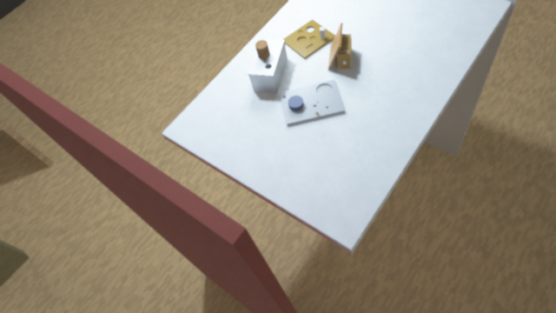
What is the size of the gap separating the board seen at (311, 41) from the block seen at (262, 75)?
3.4 cm.
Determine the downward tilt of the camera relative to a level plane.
57°.
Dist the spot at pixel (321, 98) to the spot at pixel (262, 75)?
18.0 cm.
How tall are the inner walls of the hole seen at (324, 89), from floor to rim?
0.5 cm.
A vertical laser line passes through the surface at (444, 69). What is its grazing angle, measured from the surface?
90°.
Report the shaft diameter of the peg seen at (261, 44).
3.8 cm.
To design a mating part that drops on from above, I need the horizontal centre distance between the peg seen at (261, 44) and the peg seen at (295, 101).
17.1 cm.
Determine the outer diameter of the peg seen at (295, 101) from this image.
4.4 cm.
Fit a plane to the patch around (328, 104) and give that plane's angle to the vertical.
90°.
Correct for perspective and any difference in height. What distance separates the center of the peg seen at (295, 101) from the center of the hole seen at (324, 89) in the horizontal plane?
9.6 cm.
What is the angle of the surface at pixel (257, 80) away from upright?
0°.
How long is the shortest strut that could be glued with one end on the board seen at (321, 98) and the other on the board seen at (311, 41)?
11.7 cm.
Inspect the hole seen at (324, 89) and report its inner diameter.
4.8 cm.
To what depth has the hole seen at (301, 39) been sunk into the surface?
0.6 cm.
